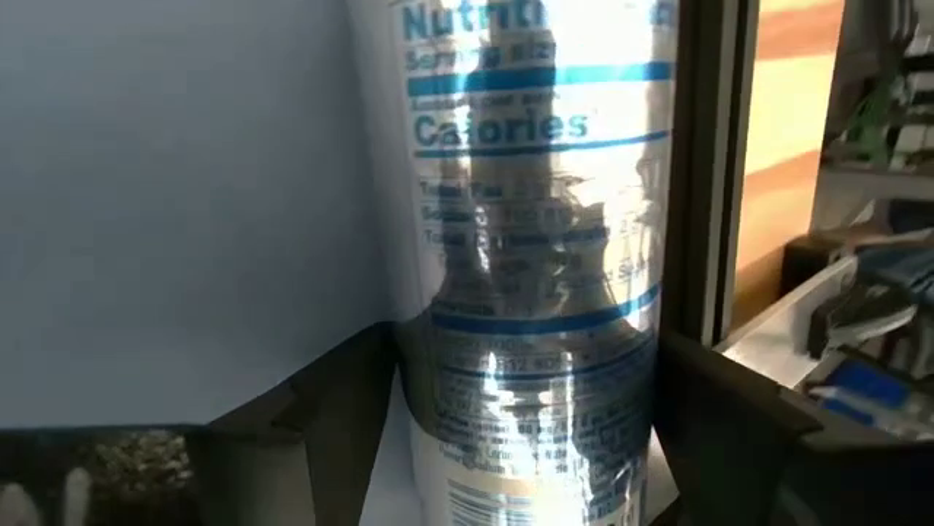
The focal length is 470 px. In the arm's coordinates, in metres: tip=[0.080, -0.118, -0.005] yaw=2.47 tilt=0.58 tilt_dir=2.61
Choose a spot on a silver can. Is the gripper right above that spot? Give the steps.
Silver can: at (533, 219)
Where the gripper would land: (518, 343)
Error right in the picture ~ -0.018 m (measured in the arm's xy plane; from this camera angle, the point appears right of the landing spot)
Error up in the picture ~ 0.034 m
Picture right, in the arm's axes = (cos(yaw), sin(yaw)) = (cos(2.47), sin(2.47)) = (-0.783, 0.622)
Picture up, in the arm's axes = (-sin(yaw), cos(yaw)) = (-0.622, -0.783)
Move = error right * picture right + error up * picture up = -0.018 * (-0.783, 0.622) + 0.034 * (-0.622, -0.783) = (-0.007, -0.038) m
Target = tip + move = (0.080, -0.118) + (-0.007, -0.038) = (0.073, -0.156) m
Length of the move = sqrt((-0.007)**2 + (-0.038)**2) = 0.039 m
Lined up (within 0.02 m)? 0.039 >= 0.02, so no
